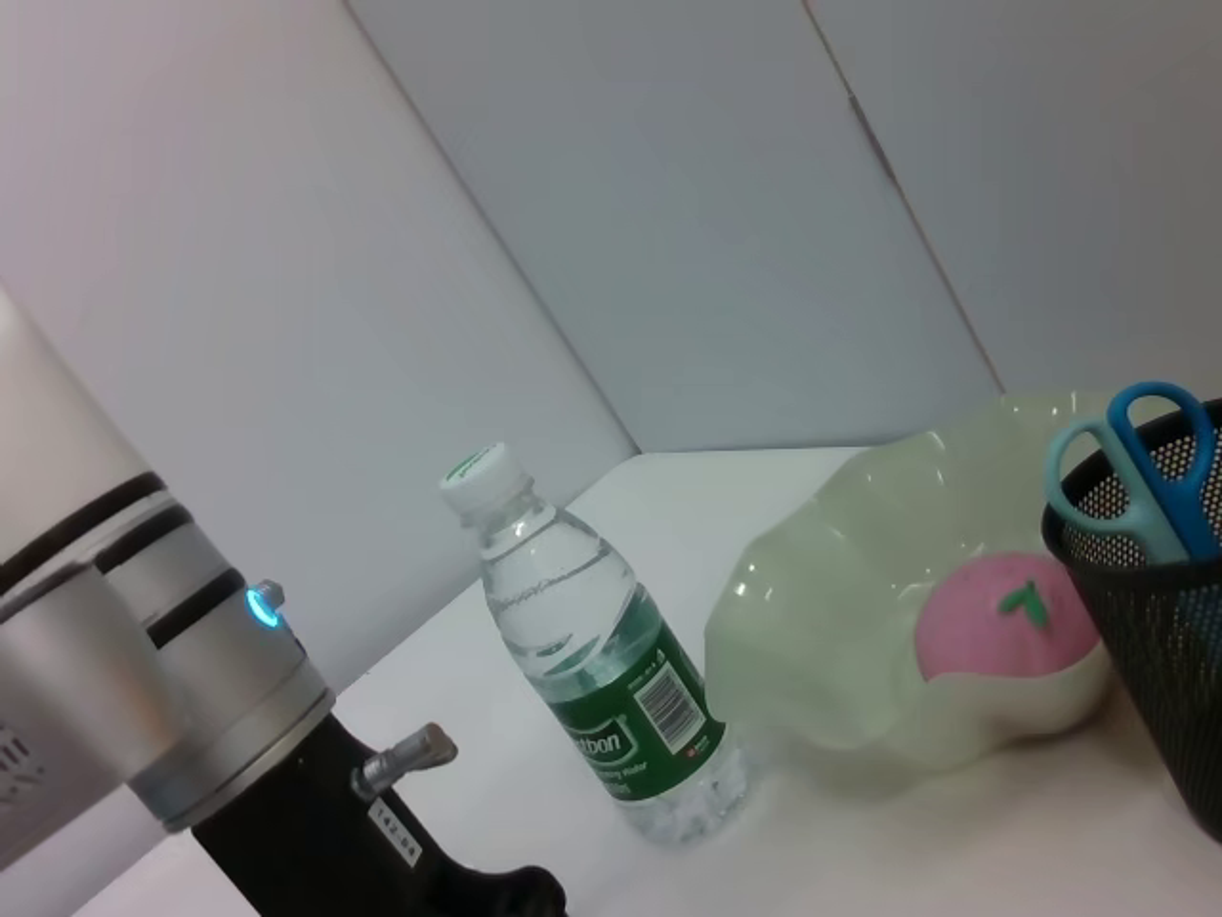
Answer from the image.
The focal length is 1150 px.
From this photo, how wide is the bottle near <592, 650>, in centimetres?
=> 5.9 centimetres
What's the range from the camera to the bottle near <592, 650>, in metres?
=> 0.444 metres
